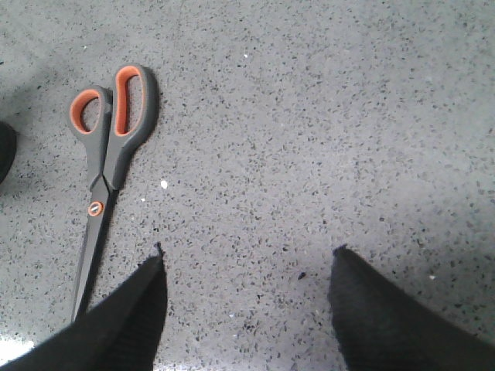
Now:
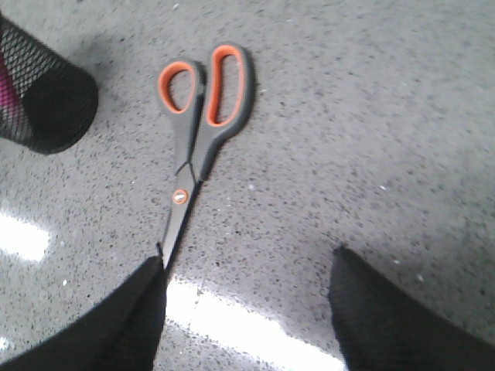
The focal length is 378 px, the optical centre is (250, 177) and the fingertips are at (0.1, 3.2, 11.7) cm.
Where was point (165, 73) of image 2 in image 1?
[75, 102]
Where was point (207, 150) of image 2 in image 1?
[117, 159]
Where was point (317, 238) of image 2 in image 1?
[228, 213]
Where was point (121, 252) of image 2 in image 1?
[46, 280]
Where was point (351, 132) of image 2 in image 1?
[246, 114]
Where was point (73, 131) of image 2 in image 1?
out of view
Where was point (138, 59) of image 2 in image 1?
[53, 100]
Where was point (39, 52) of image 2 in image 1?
out of view
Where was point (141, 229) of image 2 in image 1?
[64, 252]
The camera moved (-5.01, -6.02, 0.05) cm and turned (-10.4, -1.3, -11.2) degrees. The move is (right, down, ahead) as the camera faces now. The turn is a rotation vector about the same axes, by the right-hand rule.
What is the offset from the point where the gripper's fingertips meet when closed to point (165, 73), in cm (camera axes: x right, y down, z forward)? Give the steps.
Match in image 1: (75, 102)
Lens distortion: small
Without the rotation = (75, 102) rotated by (10.4, 1.3, 11.2) degrees = (100, -6)
Parallax in y = -6 - 73 = -79 px
Pixels from centre = -6 - 177 = -183 px
Depth = (focal length * move down - pixels from centre * move ahead) / parallax = (378 * (-6.02) - (-183) * 0.05) / (-79) = (-2275.56 - (-9.15)) / (-79) = -2266.41 / (-79) = 28.7 cm
Right of the camera = (x - centre x) * depth / focal length = (165 - 250) * 28.7 / 378 = -6.5 cm
Down from the camera = (y - centre y) * depth / focal length = (73 - 177) * 28.7 / 378 = -7.9 cm
From the fingertips = (right, down, depth) - fingertips = (-6.5, -7.9, 28.7) - (0.1, 3.2, 11.7) = (-6.6, -11.1, 17.0) cm
Would the fingertips close on that exact spot? no
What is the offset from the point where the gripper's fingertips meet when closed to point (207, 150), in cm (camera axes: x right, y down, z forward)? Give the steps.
Match in image 1: (117, 159)
Lens distortion: small
Without the rotation = (117, 159) rotated by (10.4, 1.3, 11.2) degrees = (135, 64)
Parallax in y = 64 - 150 = -86 px
Pixels from centre = 64 - 177 = -113 px
Depth = (focal length * move down - pixels from centre * move ahead) / parallax = (378 * (-6.02) - (-113) * 0.05) / (-86) = (-2275.56 - (-5.65)) / (-86) = -2269.91 / (-86) = 26.4 cm
Right of the camera = (x - centre x) * depth / focal length = (207 - 250) * 26.4 / 378 = -3.0 cm
Down from the camera = (y - centre y) * depth / focal length = (150 - 177) * 26.4 / 378 = -1.9 cm
From the fingertips = (right, down, depth) - fingertips = (-3.0, -1.9, 26.4) - (0.1, 3.2, 11.7) = (-3.1, -5.1, 14.7) cm
Would the fingertips close on that exact spot? no
